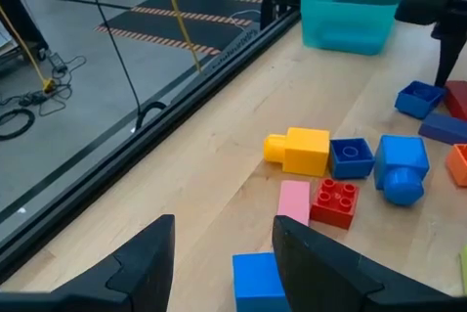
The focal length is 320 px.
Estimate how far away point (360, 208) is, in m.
0.264
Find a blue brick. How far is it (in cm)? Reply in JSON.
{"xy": [401, 166], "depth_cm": 25.3}
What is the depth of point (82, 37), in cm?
294.5
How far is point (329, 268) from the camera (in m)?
0.070
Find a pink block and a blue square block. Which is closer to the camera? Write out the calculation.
Pink block: pixel (294, 203), depth ≈ 25.8 cm
Blue square block: pixel (420, 97), depth ≈ 32.5 cm
Compare the depths: 25.8 < 32.5
Closer to the camera: pink block
